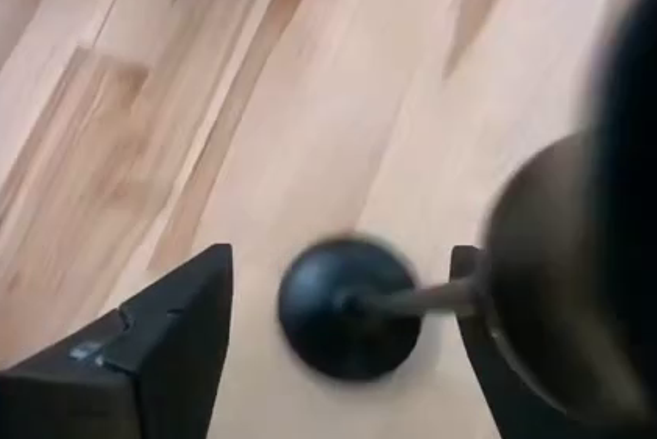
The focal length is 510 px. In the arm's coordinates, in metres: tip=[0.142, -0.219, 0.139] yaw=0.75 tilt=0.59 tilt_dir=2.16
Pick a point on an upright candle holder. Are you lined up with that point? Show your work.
Upright candle holder: at (348, 305)
Where the gripper would land: (285, 289)
Gap right in the image ≈ 0.030 m
Gap up in the image ≈ -0.007 m
Image right, in the arm's axes = (cos(yaw), sin(yaw)) = (cos(0.75), sin(0.75)) = (0.732, 0.682)
Image up, in the arm's axes = (-sin(yaw), cos(yaw)) = (-0.682, 0.732)
Move = gap right · image right + gap up · image up = 0.030 · (0.732, 0.682) + (-0.007) · (-0.682, 0.732) = (0.027, 0.015) m
New position = tip + move = (0.142, -0.219) + (0.027, 0.015) = (0.169, -0.204) m
Distance to move = √(0.027² + 0.015²) = 0.031 m
Lined up (within 0.02 m)? 0.031 ≥ 0.02, so no
